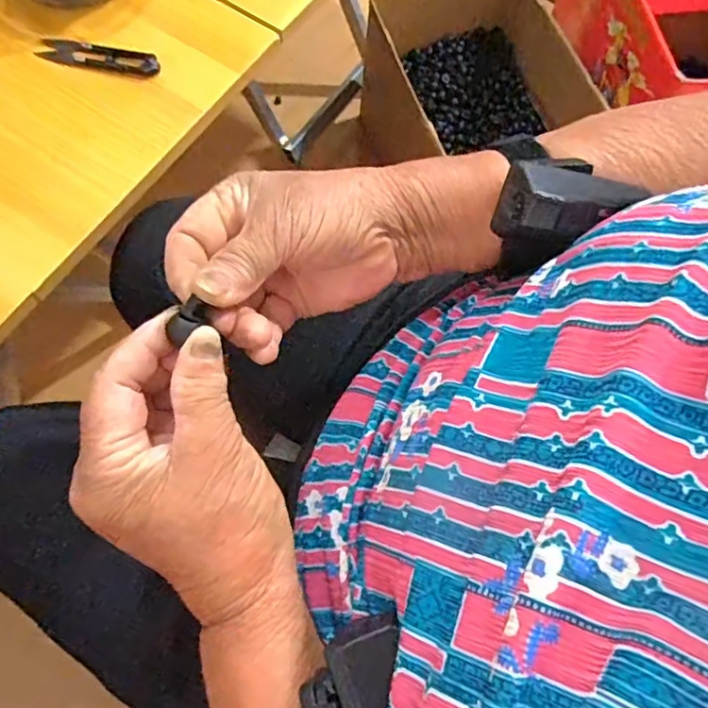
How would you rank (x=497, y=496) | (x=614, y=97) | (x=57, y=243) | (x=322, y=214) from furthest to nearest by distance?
(x=614, y=97), (x=57, y=243), (x=322, y=214), (x=497, y=496)

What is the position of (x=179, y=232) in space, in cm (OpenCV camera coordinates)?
(-8.2, -5.7, 27.0)

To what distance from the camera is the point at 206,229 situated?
0.905 feet

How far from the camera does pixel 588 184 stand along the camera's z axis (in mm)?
250

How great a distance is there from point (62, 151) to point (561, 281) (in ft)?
1.311

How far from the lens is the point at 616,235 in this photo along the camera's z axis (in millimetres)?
215

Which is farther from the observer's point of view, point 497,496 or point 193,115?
point 193,115

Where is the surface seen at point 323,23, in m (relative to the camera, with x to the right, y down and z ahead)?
(-0.054, -0.580, 1.013)

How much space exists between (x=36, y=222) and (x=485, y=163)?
32.7 cm

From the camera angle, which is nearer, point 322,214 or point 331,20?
point 322,214

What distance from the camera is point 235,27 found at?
19.55 inches

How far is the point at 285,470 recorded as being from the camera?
450mm

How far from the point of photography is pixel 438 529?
20.9 cm

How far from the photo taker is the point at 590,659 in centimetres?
14.8

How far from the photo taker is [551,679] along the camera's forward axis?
0.151m

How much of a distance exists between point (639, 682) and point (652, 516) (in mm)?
44

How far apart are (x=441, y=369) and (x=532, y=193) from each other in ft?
0.274

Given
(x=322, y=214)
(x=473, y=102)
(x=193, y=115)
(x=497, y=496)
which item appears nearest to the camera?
(x=497, y=496)

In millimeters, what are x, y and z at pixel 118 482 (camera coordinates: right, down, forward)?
(-92, 50, 225)

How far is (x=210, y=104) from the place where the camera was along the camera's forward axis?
0.465 meters

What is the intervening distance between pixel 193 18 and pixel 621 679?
0.554 meters

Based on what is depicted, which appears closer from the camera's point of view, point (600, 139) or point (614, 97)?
point (600, 139)

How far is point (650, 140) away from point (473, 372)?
0.494 feet
